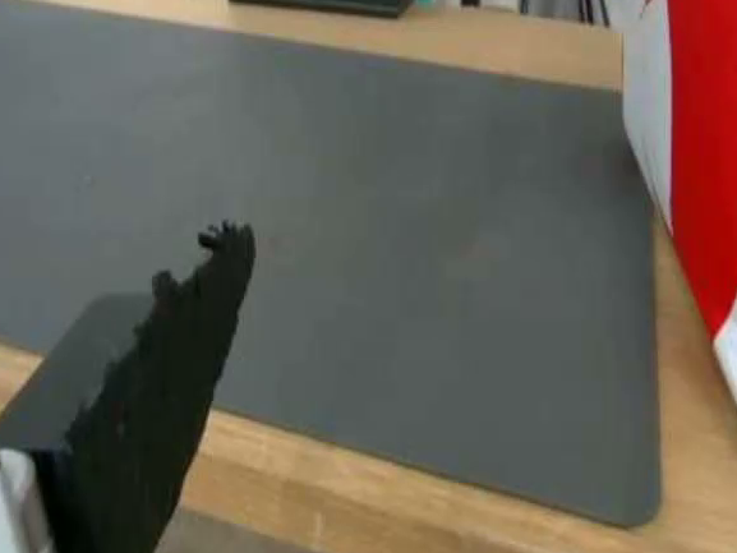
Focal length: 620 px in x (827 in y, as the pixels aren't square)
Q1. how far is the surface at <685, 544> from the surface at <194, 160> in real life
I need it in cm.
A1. ~32.1 centimeters

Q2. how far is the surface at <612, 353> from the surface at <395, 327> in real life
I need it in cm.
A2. ~9.4 centimeters

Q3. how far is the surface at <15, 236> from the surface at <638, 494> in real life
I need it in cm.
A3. ~30.2 centimeters

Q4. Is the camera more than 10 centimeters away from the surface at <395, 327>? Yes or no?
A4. yes

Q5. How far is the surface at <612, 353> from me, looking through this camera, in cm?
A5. ~25.6 centimeters

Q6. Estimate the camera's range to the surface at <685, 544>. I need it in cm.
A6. ~19.1 centimeters

